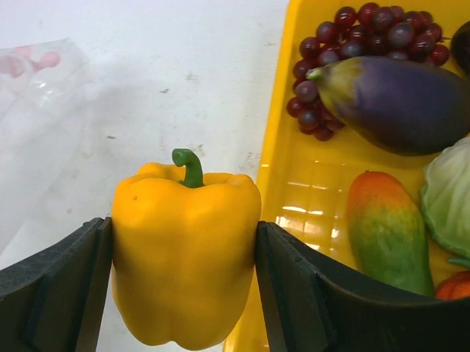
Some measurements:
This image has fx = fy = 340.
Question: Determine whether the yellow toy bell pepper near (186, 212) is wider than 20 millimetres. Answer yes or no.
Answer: yes

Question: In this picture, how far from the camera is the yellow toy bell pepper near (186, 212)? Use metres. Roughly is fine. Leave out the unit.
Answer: 0.13

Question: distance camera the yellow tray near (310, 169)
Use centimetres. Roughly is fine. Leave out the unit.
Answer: 35

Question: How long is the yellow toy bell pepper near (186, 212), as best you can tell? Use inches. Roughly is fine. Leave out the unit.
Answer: 3

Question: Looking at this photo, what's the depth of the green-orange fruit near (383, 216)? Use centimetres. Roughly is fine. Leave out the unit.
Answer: 26

